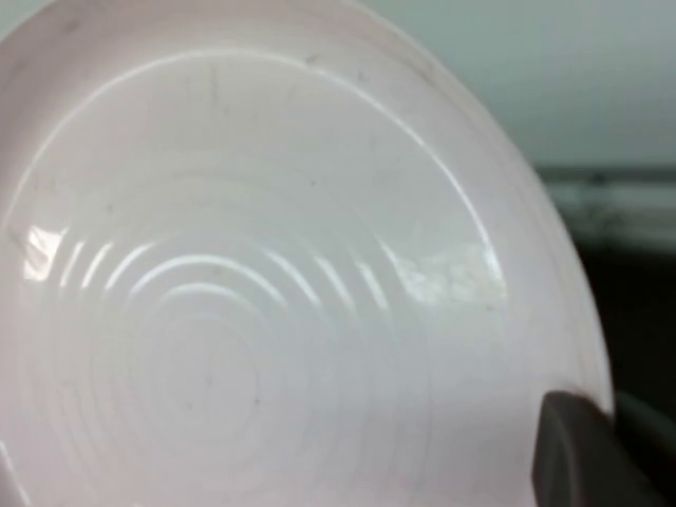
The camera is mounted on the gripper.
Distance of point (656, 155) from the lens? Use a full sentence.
In this image, the depth of point (656, 155) is roughly 46.9 cm.

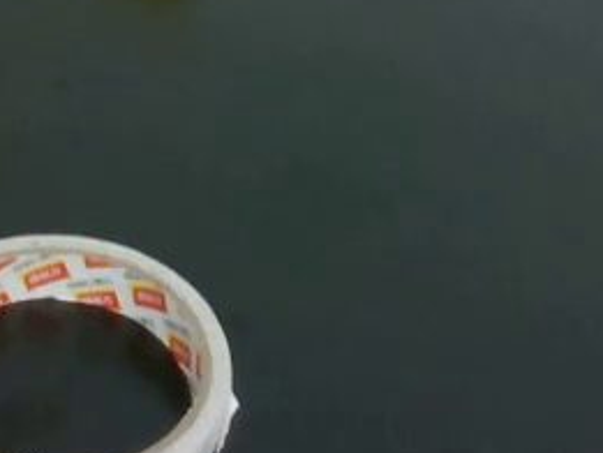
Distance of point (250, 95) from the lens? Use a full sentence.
In this image, the depth of point (250, 95) is roughly 51.8 cm.

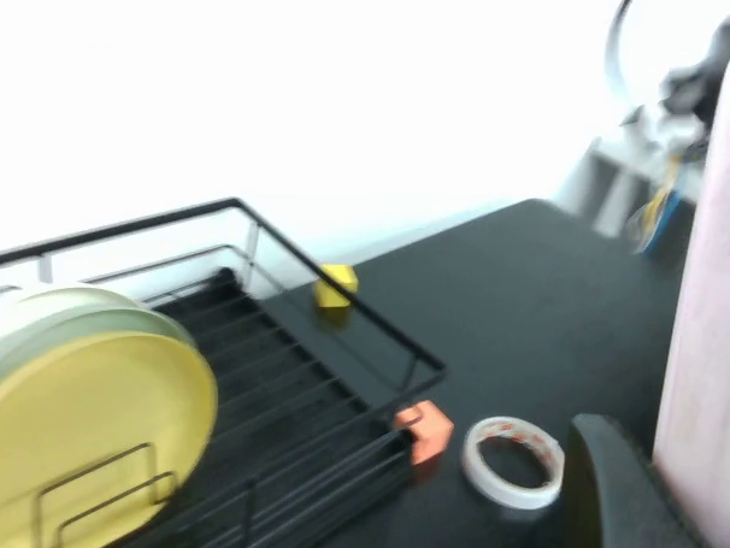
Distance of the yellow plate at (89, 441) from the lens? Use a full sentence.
In this image, the depth of the yellow plate at (89, 441) is roughly 48.6 cm.

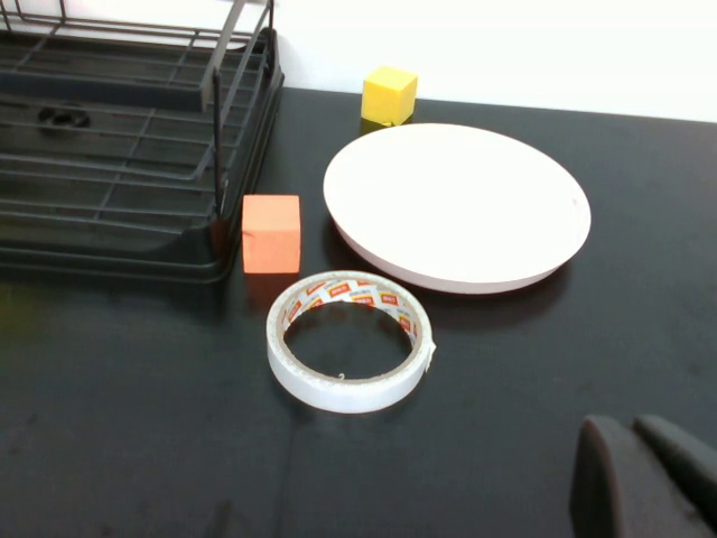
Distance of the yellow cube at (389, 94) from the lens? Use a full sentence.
In this image, the depth of the yellow cube at (389, 94) is roughly 59.2 cm.

